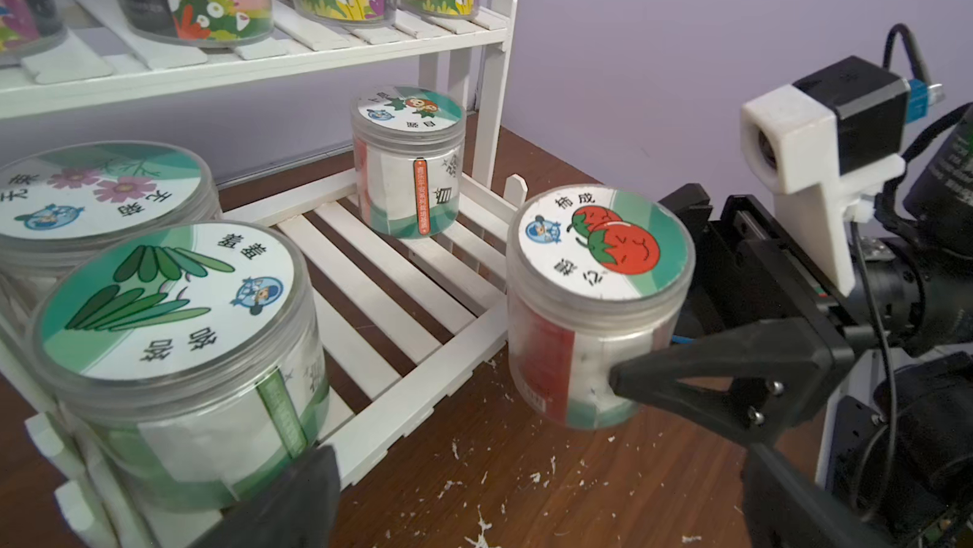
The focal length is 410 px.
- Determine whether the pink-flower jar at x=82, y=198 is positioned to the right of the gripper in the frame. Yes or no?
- No.
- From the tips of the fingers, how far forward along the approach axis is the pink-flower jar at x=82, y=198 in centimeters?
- 10.2cm.
